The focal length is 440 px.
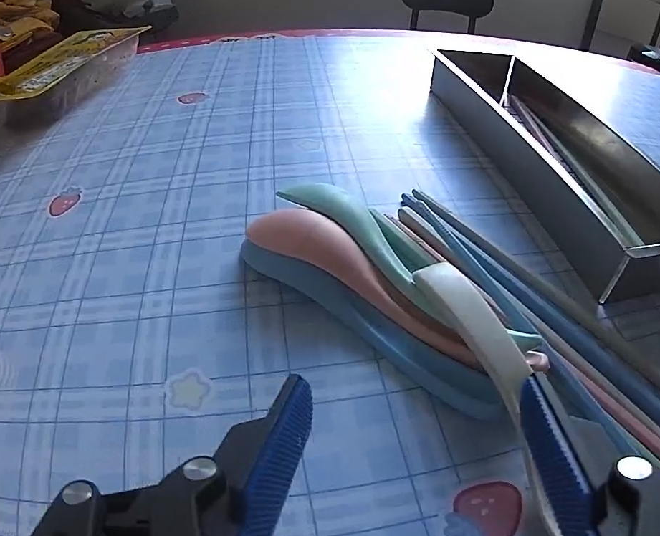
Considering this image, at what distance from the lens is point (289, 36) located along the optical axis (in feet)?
1.652

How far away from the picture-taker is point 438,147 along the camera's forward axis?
0.975ft

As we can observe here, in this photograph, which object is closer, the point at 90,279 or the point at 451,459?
the point at 451,459

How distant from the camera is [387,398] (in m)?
0.160

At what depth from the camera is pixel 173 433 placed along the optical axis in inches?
5.87

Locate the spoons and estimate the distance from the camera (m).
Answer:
(345,259), 0.183 m

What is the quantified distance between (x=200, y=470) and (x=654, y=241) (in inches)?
10.97

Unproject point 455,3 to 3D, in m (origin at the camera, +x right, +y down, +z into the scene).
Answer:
(0.297, -0.701, 0.980)

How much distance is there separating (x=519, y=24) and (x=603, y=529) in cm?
151.9

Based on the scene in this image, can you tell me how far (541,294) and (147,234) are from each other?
20.8 cm

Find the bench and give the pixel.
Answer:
(81, 259)

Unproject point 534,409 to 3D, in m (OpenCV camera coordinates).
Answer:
(0.048, 0.034, 0.093)

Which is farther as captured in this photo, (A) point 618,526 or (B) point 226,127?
(B) point 226,127

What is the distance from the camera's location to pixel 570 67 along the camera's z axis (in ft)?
1.615

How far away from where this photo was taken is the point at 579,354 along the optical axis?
17.0 centimetres

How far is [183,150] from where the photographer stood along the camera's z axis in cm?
29.5

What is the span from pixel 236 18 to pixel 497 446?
4.169 ft

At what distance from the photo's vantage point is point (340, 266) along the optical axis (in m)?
0.183

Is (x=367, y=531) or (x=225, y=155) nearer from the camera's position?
(x=367, y=531)
